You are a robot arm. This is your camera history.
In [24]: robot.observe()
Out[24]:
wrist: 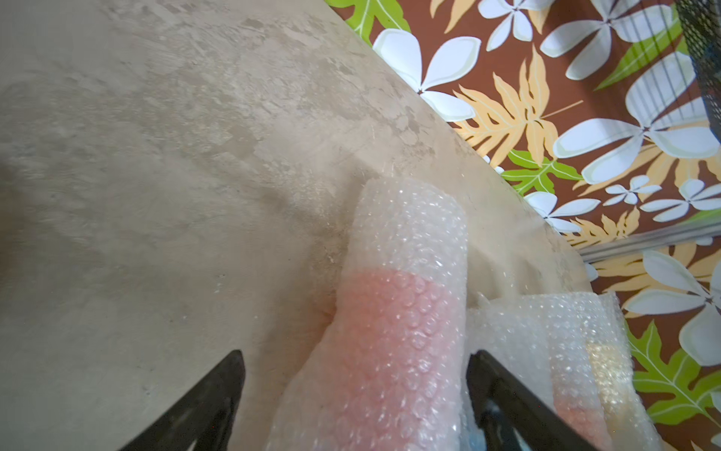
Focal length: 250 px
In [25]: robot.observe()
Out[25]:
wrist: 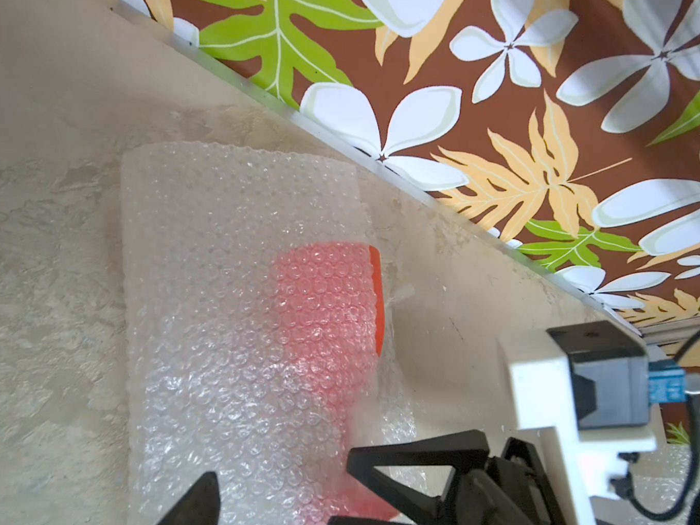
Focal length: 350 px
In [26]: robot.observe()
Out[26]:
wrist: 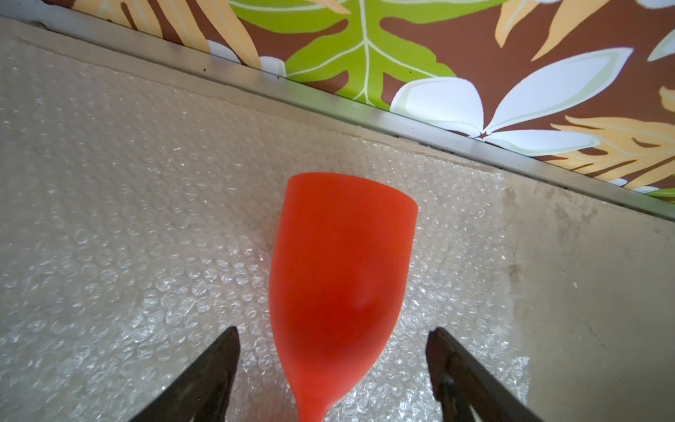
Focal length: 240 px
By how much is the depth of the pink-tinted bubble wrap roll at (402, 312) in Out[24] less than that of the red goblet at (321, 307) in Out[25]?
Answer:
0.110 metres.
